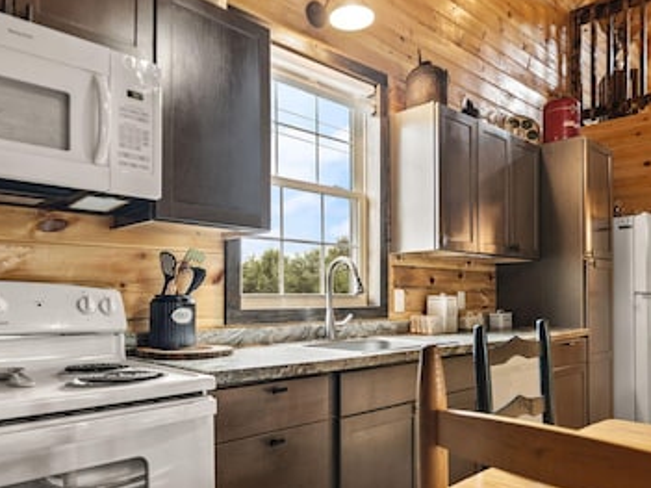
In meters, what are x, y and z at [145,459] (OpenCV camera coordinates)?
(-0.43, 0.51, 1.34)

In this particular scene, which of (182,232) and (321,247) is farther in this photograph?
(321,247)

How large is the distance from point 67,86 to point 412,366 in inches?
60.2

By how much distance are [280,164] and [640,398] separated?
9.74ft

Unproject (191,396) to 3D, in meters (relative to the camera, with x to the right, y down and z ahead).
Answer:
(-0.34, 0.40, 1.47)

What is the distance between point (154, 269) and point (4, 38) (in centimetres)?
94

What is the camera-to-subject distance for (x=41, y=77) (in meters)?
1.65

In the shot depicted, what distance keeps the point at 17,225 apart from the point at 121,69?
24.4 inches

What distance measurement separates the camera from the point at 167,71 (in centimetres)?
201

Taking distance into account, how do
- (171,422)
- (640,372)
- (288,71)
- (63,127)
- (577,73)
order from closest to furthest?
(171,422)
(63,127)
(288,71)
(640,372)
(577,73)

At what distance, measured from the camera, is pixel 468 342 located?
2645mm

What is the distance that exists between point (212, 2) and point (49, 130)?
864 mm

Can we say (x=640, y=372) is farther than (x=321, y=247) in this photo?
Yes

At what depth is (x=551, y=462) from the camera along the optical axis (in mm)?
579

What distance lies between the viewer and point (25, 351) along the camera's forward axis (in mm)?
1725

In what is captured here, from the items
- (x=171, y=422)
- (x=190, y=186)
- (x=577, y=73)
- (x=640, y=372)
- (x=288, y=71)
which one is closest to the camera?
(x=171, y=422)

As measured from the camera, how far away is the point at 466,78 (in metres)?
4.06

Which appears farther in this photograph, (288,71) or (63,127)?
(288,71)

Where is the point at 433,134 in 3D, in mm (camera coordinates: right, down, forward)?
(594, -587, 3212)

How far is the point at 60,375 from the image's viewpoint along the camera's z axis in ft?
5.11

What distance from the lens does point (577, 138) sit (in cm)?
395

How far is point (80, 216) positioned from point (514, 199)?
2.70 metres

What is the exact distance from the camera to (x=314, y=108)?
10.4 ft
